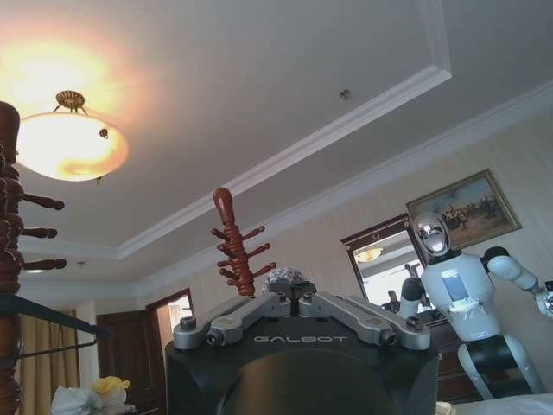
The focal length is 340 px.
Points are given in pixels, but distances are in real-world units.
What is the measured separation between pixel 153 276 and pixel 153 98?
371.1 centimetres

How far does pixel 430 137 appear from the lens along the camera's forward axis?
3398 millimetres

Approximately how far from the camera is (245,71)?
214.8 centimetres

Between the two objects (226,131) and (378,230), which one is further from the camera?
(378,230)

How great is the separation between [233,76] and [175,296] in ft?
11.982

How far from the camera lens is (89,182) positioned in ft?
9.184

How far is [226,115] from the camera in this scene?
2487mm

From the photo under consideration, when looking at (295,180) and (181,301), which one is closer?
(295,180)

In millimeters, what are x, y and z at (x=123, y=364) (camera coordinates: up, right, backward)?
(-2064, -1992, -4498)

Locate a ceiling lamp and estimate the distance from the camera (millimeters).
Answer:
[73,143], 1744 millimeters

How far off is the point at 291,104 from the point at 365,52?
2.052ft

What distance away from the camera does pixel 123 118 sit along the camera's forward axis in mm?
2239

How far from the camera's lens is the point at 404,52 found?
2354 millimetres

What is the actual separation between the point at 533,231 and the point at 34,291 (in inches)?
213.42

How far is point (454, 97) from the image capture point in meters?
2.827

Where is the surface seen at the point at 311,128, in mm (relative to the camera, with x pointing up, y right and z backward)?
(707, 340, -2922)

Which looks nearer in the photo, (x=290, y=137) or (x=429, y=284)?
(x=429, y=284)

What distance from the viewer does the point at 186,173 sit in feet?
10.031
